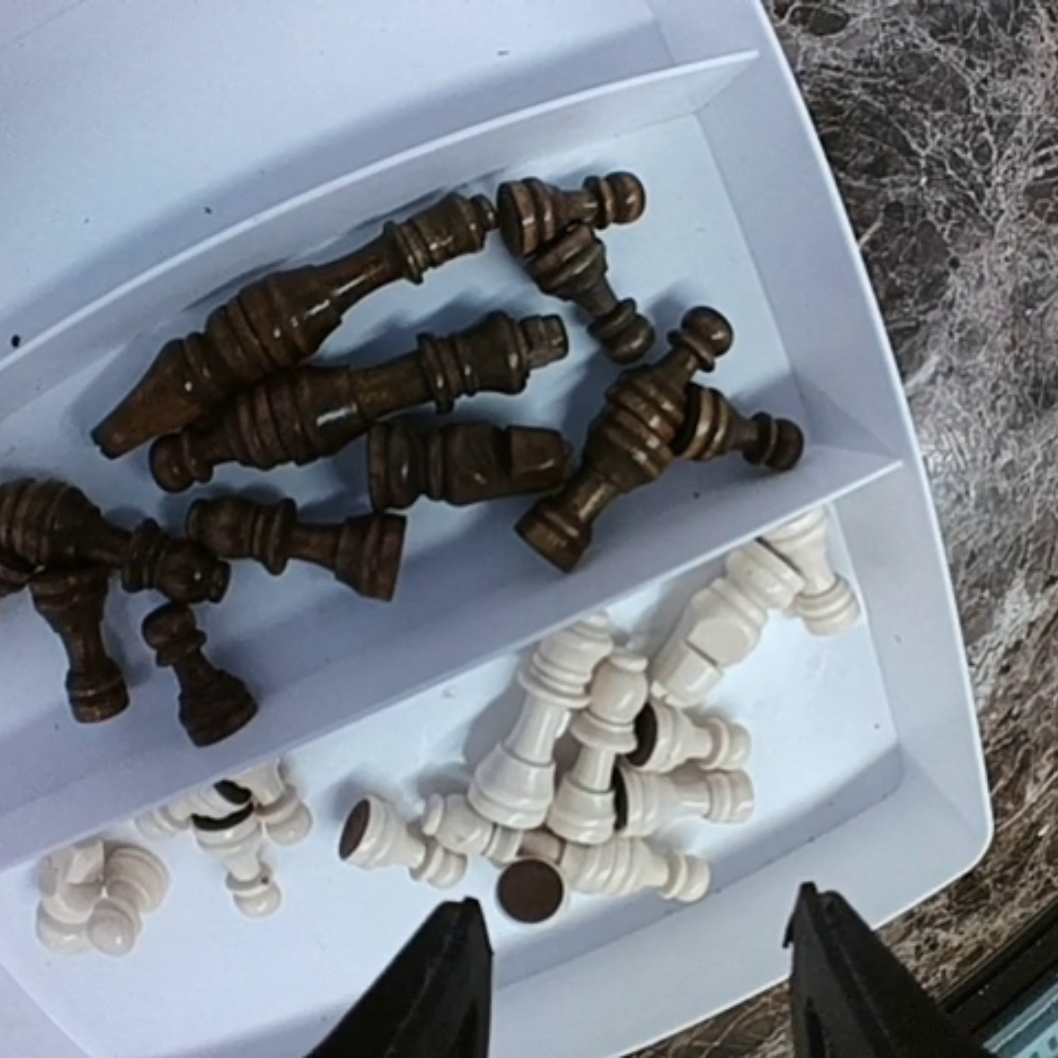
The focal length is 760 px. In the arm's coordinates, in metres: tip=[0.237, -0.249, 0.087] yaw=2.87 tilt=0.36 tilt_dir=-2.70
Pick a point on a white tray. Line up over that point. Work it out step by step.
White tray: at (276, 115)
Going straight down, the gripper lands at: (555, 744)
Offset right in the picture ≈ -0.051 m
Offset up in the picture ≈ 0.129 m
Picture right, in the arm's axes = (cos(yaw), sin(yaw)) = (cos(2.87), sin(2.87)) = (-0.963, 0.268)
Picture up, in the arm's axes = (-sin(yaw), cos(yaw)) = (-0.268, -0.963)
Move = offset right * picture right + offset up * picture up = -0.051 * (-0.963, 0.268) + 0.129 * (-0.268, -0.963) = (0.015, -0.138) m
Goal = tip + move = (0.237, -0.249) + (0.015, -0.138) = (0.252, -0.387) m
Length of the move = sqrt(0.015^2 + (-0.138)^2) = 0.139 m
Lined up before the move (within 0.02 m)? 0.139 >= 0.02, so no
